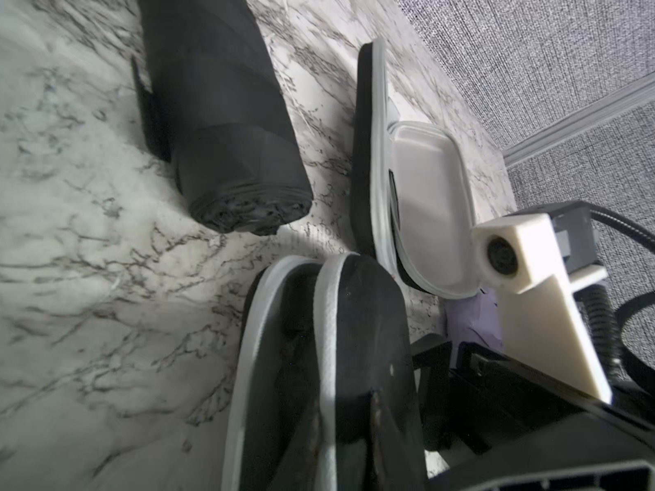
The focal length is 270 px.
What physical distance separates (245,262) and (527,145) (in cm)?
89.4

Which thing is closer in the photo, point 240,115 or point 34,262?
point 34,262

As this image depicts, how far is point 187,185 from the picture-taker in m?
0.104

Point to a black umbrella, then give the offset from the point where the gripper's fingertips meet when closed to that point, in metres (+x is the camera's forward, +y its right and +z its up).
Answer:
(227,127), offset (0.013, -0.042, 0.094)

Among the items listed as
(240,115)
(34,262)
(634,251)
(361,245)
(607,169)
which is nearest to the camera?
(34,262)

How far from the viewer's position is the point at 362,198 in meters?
0.166

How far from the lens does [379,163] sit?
0.162m

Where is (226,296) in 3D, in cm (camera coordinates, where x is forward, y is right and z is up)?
(12.3, -4.4, -2.1)

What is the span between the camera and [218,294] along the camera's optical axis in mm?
121

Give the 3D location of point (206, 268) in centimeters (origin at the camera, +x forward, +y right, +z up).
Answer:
(12.1, -5.2, -1.0)

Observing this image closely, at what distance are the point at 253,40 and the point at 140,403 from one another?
14.5 centimetres

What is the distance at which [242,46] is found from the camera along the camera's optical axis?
4.89 inches

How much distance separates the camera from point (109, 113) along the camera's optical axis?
0.371 feet

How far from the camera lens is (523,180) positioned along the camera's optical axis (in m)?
0.742

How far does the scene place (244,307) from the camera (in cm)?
12.2

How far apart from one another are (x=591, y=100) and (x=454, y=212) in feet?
2.283

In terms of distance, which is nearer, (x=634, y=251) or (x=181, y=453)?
(x=181, y=453)

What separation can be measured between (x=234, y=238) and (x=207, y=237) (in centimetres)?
1.3
